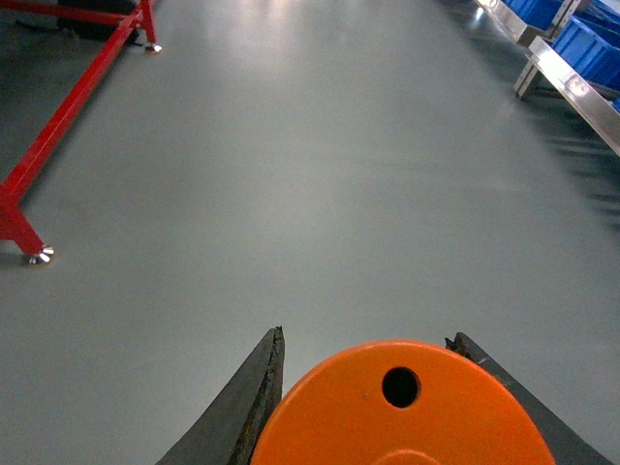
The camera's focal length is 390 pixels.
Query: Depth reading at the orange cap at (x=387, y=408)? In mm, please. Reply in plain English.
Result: I'd say 63 millimeters.
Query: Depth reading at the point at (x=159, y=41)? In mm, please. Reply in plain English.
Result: I'd say 2158 millimeters.
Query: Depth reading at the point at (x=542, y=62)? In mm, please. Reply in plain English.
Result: I'd say 2035 millimeters.
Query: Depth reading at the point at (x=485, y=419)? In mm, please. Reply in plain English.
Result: I'd say 62 millimeters.
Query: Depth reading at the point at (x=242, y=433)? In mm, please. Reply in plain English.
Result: I'd say 65 millimeters.
